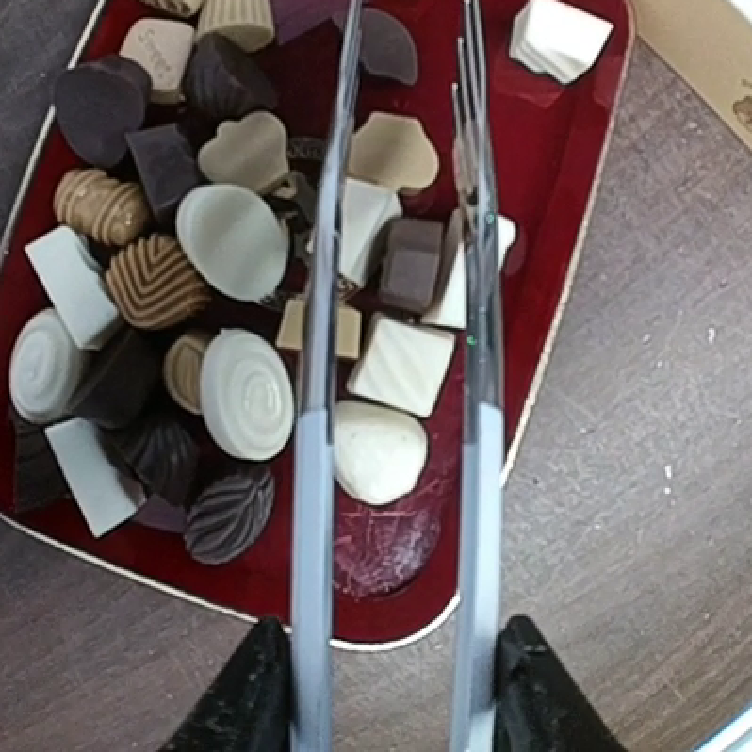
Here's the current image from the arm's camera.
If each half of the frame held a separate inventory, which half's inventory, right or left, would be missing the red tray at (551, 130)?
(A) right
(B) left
(B)
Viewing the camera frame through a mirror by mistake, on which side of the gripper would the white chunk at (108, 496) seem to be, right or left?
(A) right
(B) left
(A)
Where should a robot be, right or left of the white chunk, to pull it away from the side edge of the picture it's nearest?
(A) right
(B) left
(A)
